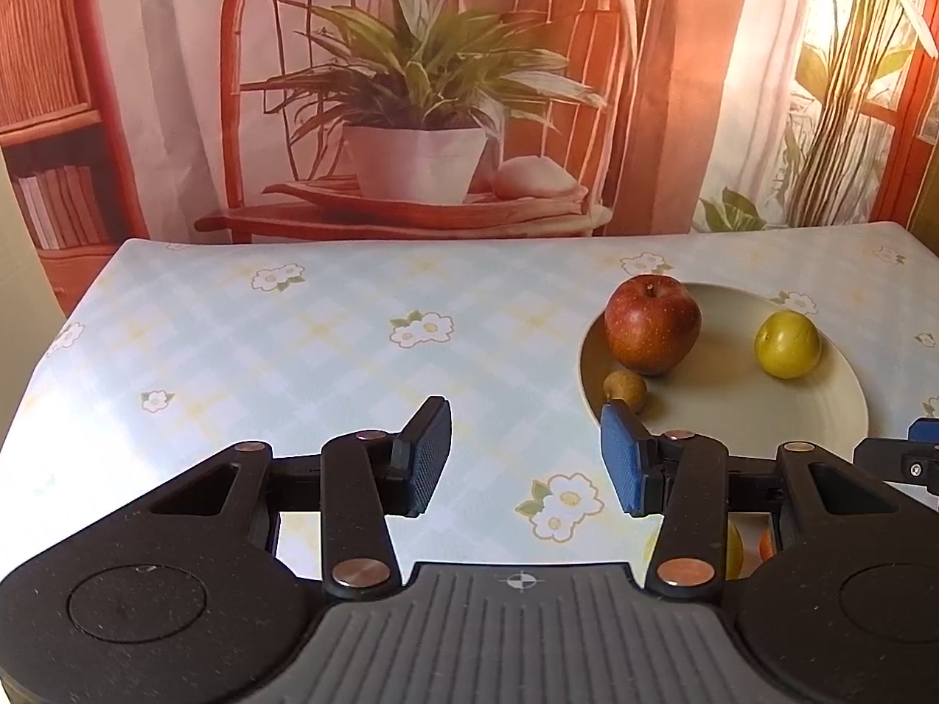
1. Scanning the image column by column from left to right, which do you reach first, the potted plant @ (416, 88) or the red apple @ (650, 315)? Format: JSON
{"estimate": "the potted plant"}
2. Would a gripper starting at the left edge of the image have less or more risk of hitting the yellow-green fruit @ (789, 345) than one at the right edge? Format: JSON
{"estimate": "less"}
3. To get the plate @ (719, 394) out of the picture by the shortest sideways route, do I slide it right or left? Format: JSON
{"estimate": "right"}
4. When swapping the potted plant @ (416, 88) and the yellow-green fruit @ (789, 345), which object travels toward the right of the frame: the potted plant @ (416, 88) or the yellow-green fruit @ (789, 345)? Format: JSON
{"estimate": "the potted plant"}
